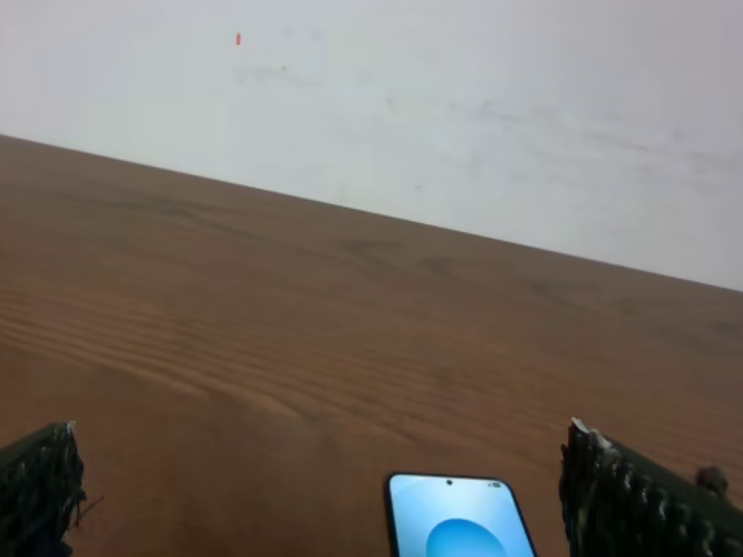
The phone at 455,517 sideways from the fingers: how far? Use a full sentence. Relative to the jaws, the side-to-side position of the phone at 455,517 is 0.069 m to the right.
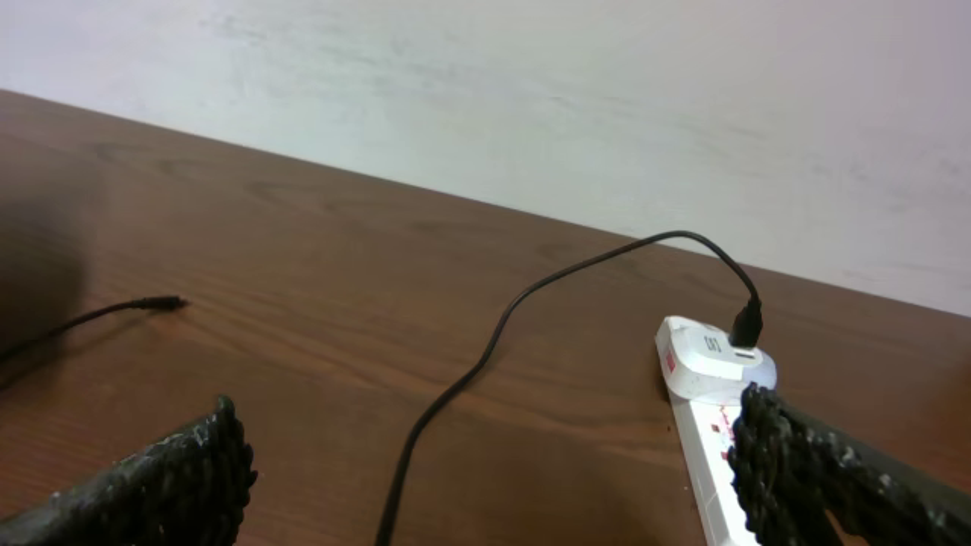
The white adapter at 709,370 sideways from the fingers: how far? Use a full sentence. Relative to the jaws, the side-to-side position of the white adapter at 709,370 is 0.147 m to the right.
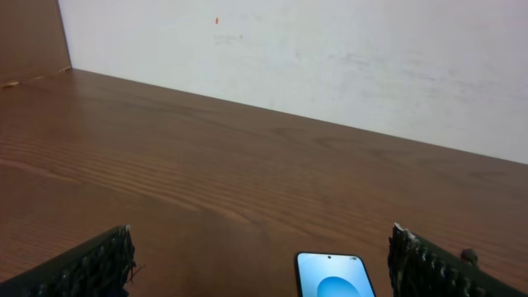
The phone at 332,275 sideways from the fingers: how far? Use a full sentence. Relative to the jaws, the side-to-side position of the phone at 332,275 is 0.069 m to the right.
